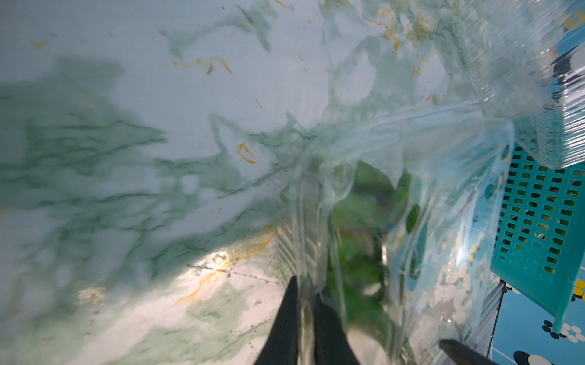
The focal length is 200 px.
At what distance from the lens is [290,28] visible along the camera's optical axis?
0.109m

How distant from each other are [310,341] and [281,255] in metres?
0.062

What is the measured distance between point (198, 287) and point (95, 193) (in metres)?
0.062

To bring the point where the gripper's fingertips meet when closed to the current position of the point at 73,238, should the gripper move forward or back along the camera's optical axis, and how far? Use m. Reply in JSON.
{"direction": "back", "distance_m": 0.017}

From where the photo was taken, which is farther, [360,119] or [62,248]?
[360,119]

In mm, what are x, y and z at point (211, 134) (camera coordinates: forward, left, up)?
(98, 43, 16)

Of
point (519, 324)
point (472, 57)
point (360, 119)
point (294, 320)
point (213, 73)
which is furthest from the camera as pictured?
point (519, 324)

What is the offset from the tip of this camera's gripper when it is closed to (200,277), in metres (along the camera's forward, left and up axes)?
(0.012, 0.053, -0.002)

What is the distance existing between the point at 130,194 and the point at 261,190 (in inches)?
2.29

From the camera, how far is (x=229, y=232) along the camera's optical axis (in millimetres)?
111

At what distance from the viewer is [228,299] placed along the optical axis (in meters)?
0.118

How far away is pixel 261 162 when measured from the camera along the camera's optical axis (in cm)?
11.4

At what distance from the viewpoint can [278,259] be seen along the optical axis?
13.2 centimetres

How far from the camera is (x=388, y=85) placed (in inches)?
6.30

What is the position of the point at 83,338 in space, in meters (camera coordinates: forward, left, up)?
(0.085, 0.091, -0.065)

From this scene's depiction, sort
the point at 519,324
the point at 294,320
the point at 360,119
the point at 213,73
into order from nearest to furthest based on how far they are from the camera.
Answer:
the point at 294,320
the point at 213,73
the point at 360,119
the point at 519,324

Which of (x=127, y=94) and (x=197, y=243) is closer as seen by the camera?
(x=127, y=94)

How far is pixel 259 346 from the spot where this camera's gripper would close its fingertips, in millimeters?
78

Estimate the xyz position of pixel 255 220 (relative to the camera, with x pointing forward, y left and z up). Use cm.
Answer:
(11.9, 2.7, -2.7)

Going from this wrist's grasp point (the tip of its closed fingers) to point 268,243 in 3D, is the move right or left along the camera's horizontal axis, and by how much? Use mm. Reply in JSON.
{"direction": "left", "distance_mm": 21}

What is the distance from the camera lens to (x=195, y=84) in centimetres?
9.1

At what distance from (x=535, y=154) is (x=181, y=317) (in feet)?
1.301

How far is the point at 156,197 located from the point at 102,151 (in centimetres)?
2.5

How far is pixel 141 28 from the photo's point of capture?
0.256ft

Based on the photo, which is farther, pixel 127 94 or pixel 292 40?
pixel 292 40

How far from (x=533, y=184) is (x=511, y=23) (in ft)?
0.663

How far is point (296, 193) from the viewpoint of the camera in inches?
5.27
